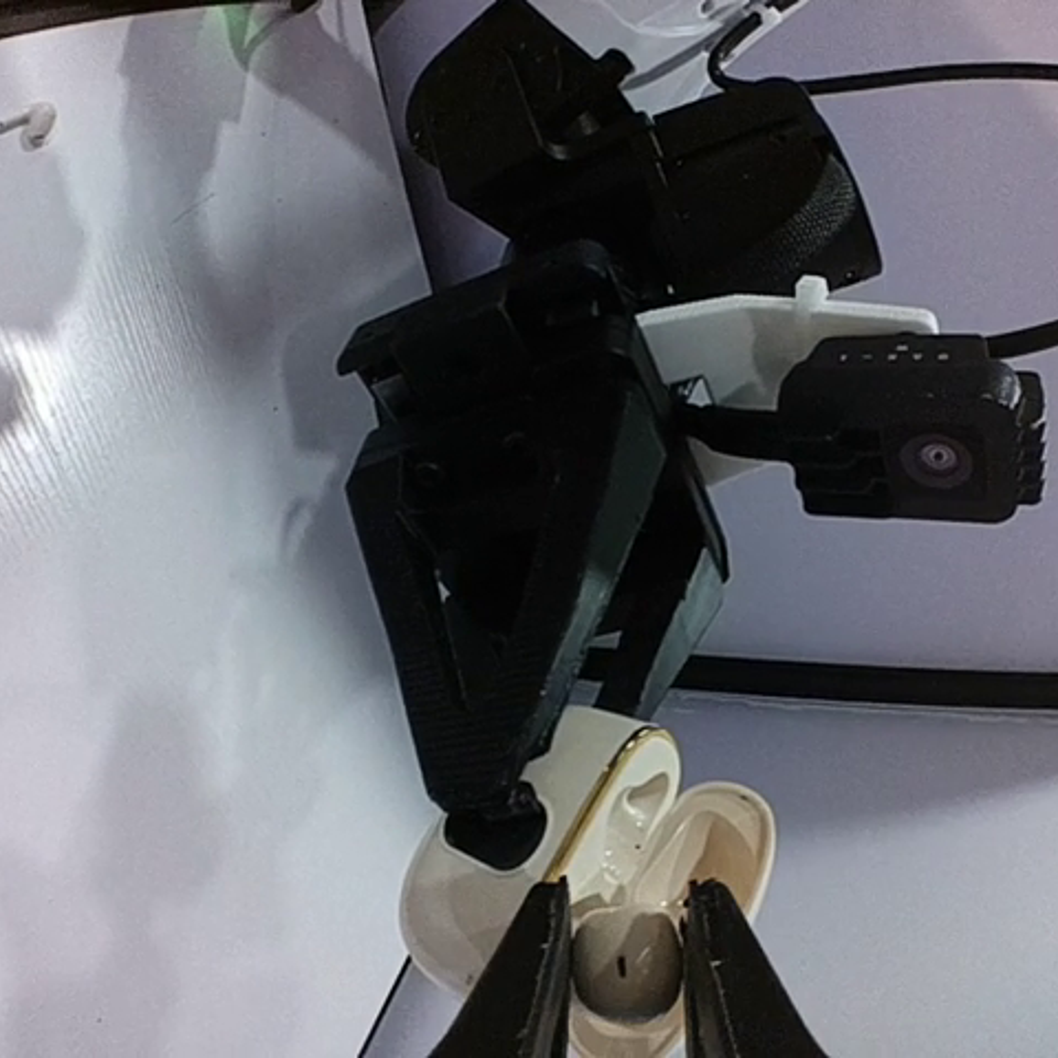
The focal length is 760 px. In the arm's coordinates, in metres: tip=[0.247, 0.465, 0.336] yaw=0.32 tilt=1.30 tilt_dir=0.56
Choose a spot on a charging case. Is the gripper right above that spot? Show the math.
Charging case: at (631, 838)
Spot straight below the gripper: (623, 912)
Error right in the image ~ 0.017 m
Error up in the image ~ 0.001 m
Image right, in the arm's axes = (cos(yaw), sin(yaw)) = (cos(0.32), sin(0.32)) = (0.949, 0.315)
Image up, in the arm's axes = (-sin(yaw), cos(yaw)) = (-0.315, 0.949)
Move = error right * image right + error up * image up = 0.017 * (0.949, 0.315) + 0.001 * (-0.315, 0.949) = (0.016, 0.006) m
New position = tip + move = (0.247, 0.465) + (0.016, 0.006) = (0.263, 0.471) m
Distance to move = sqrt(0.016**2 + 0.006**2) = 0.017 m
Lined up (within 0.02 m)? 0.017 < 0.02, so yes
